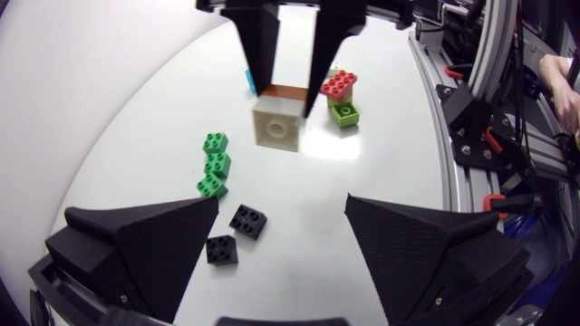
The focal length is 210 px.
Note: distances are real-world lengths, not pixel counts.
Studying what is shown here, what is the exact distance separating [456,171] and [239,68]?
498mm

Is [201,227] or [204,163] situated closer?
[201,227]

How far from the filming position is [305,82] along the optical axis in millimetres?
388

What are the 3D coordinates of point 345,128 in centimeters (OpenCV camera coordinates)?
(9.8, -2.9, 29.6)

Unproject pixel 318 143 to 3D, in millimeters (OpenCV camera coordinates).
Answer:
(54, -6, 290)

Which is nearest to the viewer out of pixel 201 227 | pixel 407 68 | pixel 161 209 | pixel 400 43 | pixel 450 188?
pixel 161 209

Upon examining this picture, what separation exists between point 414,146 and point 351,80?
138 millimetres

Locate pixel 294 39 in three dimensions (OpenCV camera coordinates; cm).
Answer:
(4.0, -31.6, 54.3)

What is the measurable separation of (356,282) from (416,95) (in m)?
0.322

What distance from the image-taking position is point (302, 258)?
0.198 meters

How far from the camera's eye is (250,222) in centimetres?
21.7

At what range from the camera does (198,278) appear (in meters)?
0.199

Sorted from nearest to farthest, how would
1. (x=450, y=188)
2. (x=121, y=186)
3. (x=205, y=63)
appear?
(x=450, y=188), (x=121, y=186), (x=205, y=63)

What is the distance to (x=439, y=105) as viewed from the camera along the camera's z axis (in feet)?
0.774

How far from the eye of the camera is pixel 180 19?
2.390 feet

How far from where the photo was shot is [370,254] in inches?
3.01

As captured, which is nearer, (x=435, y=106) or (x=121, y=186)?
(x=435, y=106)

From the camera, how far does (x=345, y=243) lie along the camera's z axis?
198 millimetres

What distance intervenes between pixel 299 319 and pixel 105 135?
70.4cm

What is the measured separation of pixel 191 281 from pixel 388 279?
0.769ft

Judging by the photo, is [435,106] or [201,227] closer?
[201,227]

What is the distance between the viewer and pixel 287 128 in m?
0.128

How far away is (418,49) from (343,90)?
0.853ft
